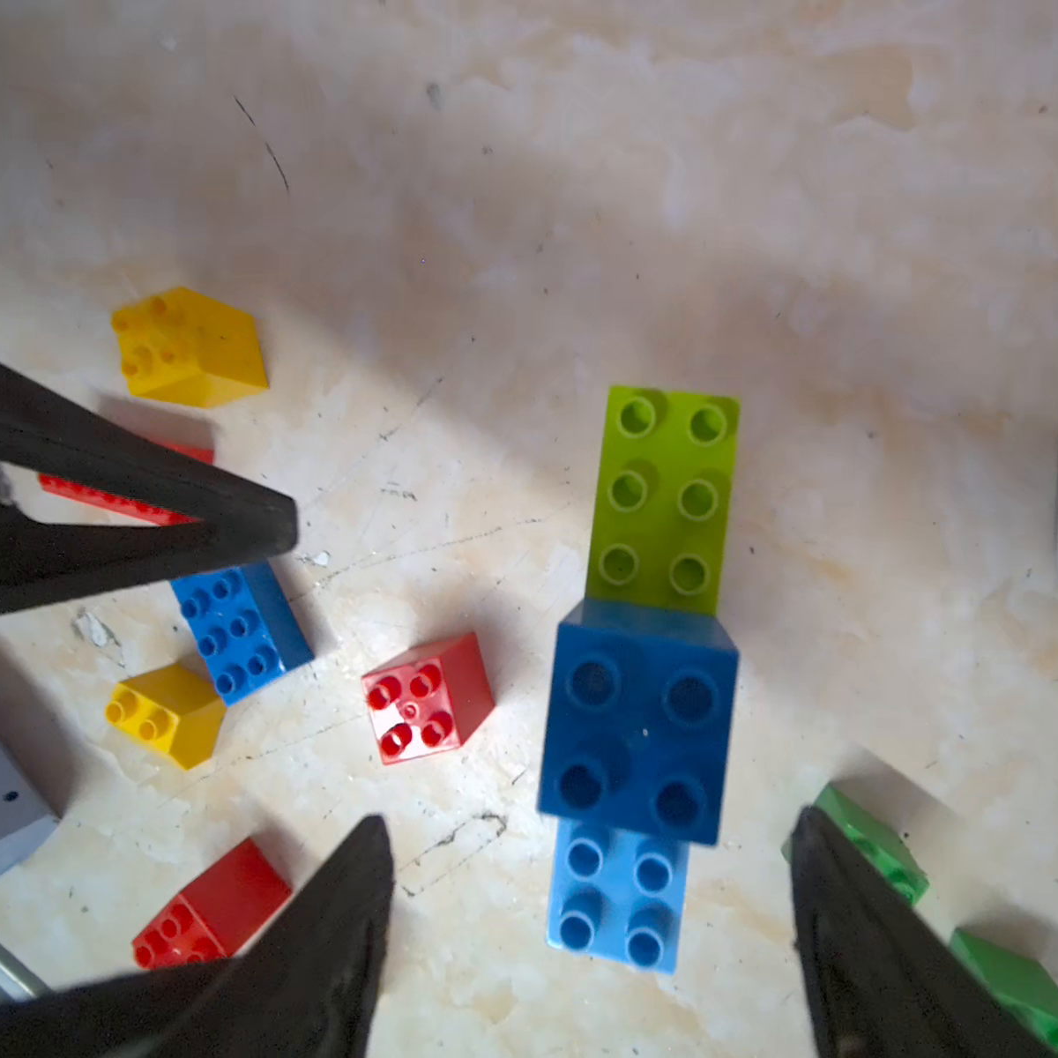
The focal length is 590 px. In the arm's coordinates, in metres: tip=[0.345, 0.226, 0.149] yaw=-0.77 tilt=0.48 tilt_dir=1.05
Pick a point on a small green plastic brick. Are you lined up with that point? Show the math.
Small green plastic brick: at (670, 435)
Going straight down, the gripper lands at: (587, 837)
Error right in the picture ≈ 0.015 m
Error up in the picture ≈ 0.069 m
Picture right, in the arm's axes = (cos(yaw), sin(yaw)) = (cos(-0.77), sin(-0.77)) = (0.718, -0.696)
Picture up, in the arm's axes = (-sin(yaw), cos(yaw)) = (0.696, 0.718)
Move = error right × picture right + error up × picture up = 0.015 × (0.718, -0.696) + 0.069 × (0.696, 0.718) = (0.059, 0.039) m
Target = tip + move = (0.345, 0.226) + (0.059, 0.039) = (0.404, 0.265) m
Distance to move = √(0.059² + 0.039²) = 0.071 m
Lined up (within 0.02 m)? 0.071 ≥ 0.02, so no
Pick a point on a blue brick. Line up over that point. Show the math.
Blue brick: at (646, 666)
Going straight down, the gripper lands at: (587, 837)
Error right in the picture ≈ 0.010 m
Error up in the picture ≈ 0.027 m
Picture right, in the arm's axes = (cos(yaw), sin(yaw)) = (cos(-0.77), sin(-0.77)) = (0.718, -0.696)
Picture up, in the arm's axes = (-sin(yaw), cos(yaw)) = (0.696, 0.718)
Move = error right × picture right + error up × picture up = 0.010 × (0.718, -0.696) + 0.027 × (0.696, 0.718) = (0.026, 0.012) m
Target = tip + move = (0.345, 0.226) + (0.026, 0.012) = (0.371, 0.238) m
Distance to move = √(0.026² + 0.012²) = 0.029 m
Lined up before the move (within 0.02 m)? 0.029 ≥ 0.02, so no
